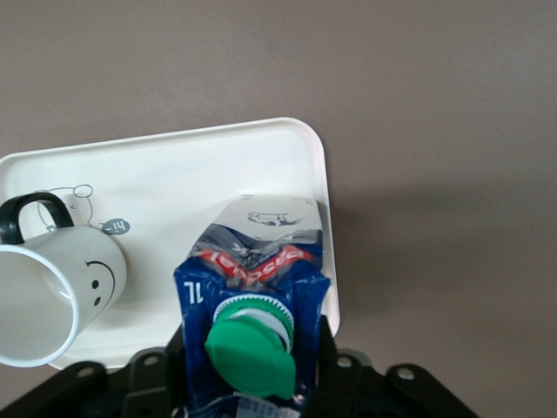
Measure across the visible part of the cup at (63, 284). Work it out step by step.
Physical span ≈ 13.2 cm
Edges: (63, 202), (63, 353)
Apparent span = 353 - 202 = 151 px
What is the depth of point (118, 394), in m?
0.106
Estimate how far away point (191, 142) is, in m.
0.305
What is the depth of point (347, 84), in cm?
29.2
